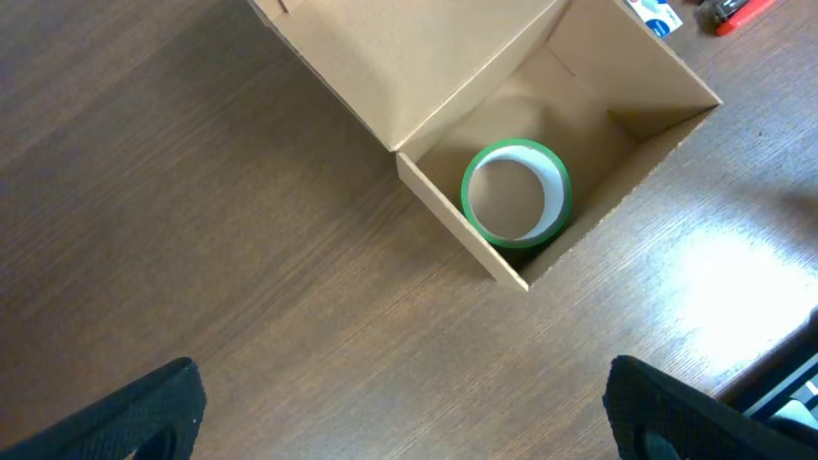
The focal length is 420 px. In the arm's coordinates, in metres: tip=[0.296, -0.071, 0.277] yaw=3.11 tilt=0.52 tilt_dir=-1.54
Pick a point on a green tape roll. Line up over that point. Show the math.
Green tape roll: pixel (520, 151)
Spot straight below the gripper: (420, 287)
Offset right in the picture ≈ 0.085 m
Offset up in the picture ≈ 0.120 m
Picture right, in the arm's axes = (cos(yaw), sin(yaw)) = (cos(3.11), sin(3.11)) = (-1.000, 0.032)
Picture up, in the arm's axes = (-sin(yaw), cos(yaw)) = (-0.032, -1.000)
Move = offset right · picture right + offset up · picture up = 0.085 · (-1.000, 0.032) + 0.120 · (-0.032, -1.000) = (-0.089, -0.117) m
Target = tip + move = (0.296, -0.071) + (-0.089, -0.117) = (0.207, -0.188) m
Distance to move = √((-0.089)² + (-0.117)²) = 0.147 m
Already lined up (within 0.02 m)? 0.147 ≥ 0.02, so no
